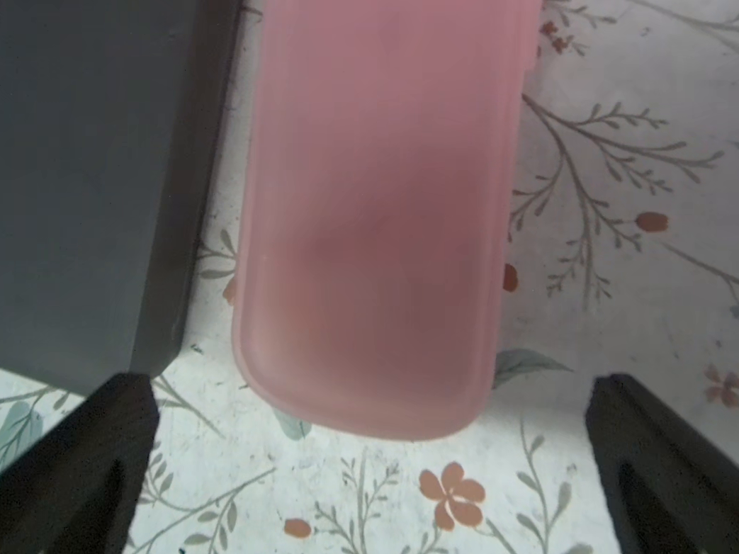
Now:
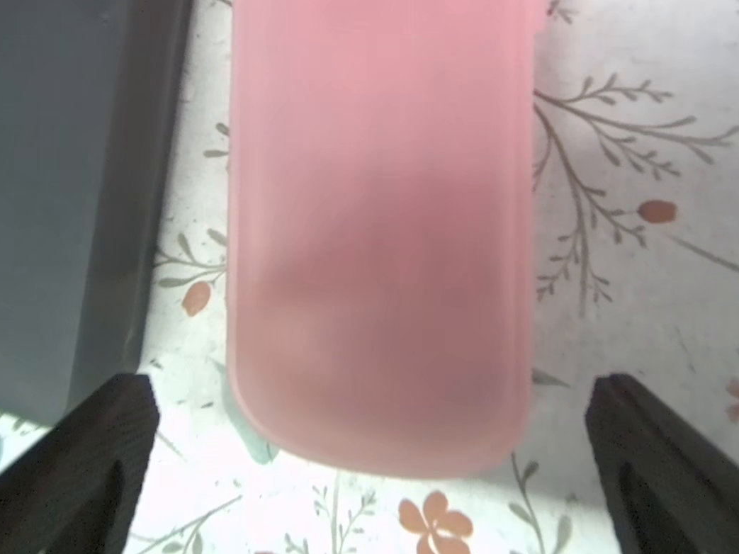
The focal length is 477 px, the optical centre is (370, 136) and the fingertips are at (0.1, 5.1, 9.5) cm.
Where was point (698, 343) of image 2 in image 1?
[682, 335]
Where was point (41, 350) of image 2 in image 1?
[98, 330]
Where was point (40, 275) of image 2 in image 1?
[98, 262]
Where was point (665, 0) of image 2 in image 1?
[664, 40]
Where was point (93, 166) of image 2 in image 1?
[156, 166]
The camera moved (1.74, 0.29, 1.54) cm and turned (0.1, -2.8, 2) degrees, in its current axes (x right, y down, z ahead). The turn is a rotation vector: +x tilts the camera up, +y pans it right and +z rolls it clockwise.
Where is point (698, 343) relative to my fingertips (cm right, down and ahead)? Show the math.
In image 1: (682, 335)
Lens distortion: small
Without the rotation = (682, 335) rotated by (-0.1, 2.8, -2) degrees = (724, 331)
Parallax in x = 724 - 698 = 26 px
Pixels from centre = 724 - 370 = 354 px
Depth = (focal length · move right - pixels from centre · move ahead) / parallax = (477 · 1.74 - 354 · 1.54) / 26 = (829.98 - 545.16) / 26 = 284.82 / 26 = 11.0 cm
Right of the camera ≈ 7.6 cm
Down from the camera ≈ 4.5 cm
Offset = (right, down, depth) - fingertips = (7.6, 4.5, 11.0) - (0.1, 5.1, 9.5) = (7.5, -0.6, 1.5) cm
Would closing now pinch that exact spot? no
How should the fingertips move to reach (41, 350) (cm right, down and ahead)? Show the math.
In image 1: (98, 330)
Lens distortion: small
Without the rotation = (98, 330) rotated by (-0.1, 2.8, -2) degrees = (135, 335)
Parallax in x = 135 - 41 = 94 px
Pixels from centre = 135 - 370 = -235 px
Depth = (focal length · move right - pixels from centre · move ahead) / parallax = (477 · 1.74 - (-235) · 1.54) / 94 = (829.98 - (-361.9)) / 94 = 1191.88 / 94 = 12.7 cm
Right of the camera ≈ -8.8 cm
Down from the camera ≈ 5.3 cm
Offset = (right, down, depth) - fingertips = (-8.8, 5.3, 12.7) - (0.1, 5.1, 9.5) = (-8.9, 0.2, 3.2) cm
Would closing now pinch that exact spot? no
